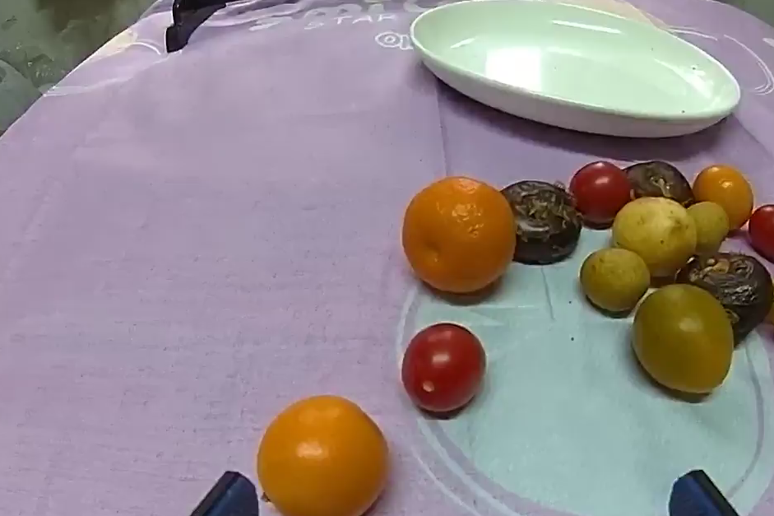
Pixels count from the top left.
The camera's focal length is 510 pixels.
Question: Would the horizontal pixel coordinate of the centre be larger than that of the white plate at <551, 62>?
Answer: no

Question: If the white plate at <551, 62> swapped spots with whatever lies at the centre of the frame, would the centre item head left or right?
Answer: right

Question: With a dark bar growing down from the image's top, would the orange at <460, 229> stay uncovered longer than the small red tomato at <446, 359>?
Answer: no

